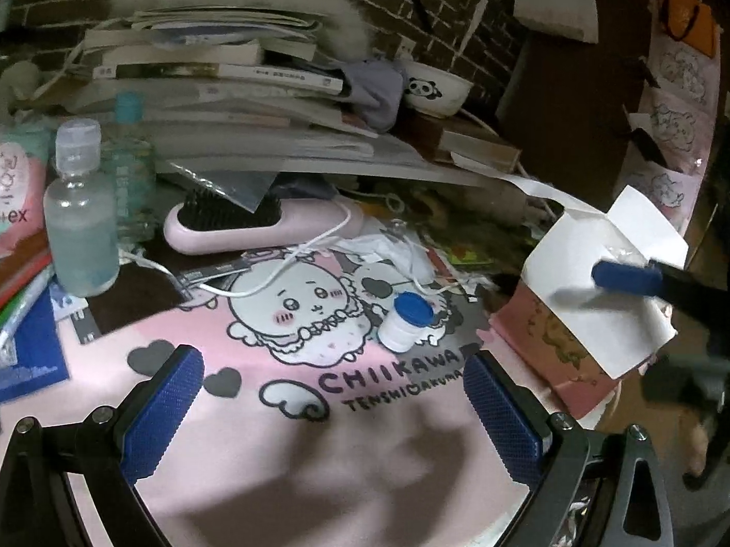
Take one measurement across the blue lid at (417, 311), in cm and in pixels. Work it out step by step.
True size ≈ 3.0 cm
Edges: (399, 294), (430, 324)
Apparent size = sqrt((430 - 399)^2 + (324 - 294)^2) = 43 px
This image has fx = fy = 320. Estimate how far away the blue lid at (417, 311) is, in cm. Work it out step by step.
Depth = focal length * true size / apparent size = 320 * 3.0 / 43 = 22.3 cm
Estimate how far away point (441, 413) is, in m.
0.19
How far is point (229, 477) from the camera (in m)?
0.12
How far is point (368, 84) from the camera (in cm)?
32.4
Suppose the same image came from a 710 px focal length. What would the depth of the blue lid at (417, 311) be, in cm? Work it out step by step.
Depth = focal length * true size / apparent size = 710 * 3.0 / 43 = 49.5 cm
